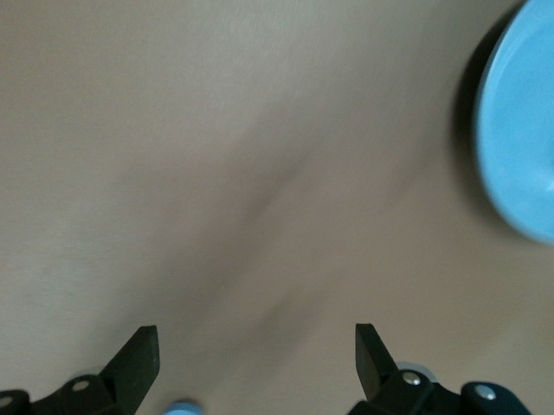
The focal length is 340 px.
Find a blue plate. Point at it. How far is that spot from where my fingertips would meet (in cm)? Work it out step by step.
Where the fingertips would meet: pixel (256, 330), depth: about 16.4 cm
Blue plate: pixel (514, 117), depth: about 24.3 cm
Forward = object depth - fingertip depth = 24.3 - 16.4 = 7.9 cm
Right of the fingertips: about 18.3 cm
Down from the fingertips: about -12.7 cm
Distance = sqrt(forward^2 + right^2 + down^2) = sqrt(7.9^2 + 18.3^2 + (-12.7)^2) = 23.6 cm
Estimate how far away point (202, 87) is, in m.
0.211
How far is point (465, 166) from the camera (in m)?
0.250
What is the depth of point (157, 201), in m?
0.223
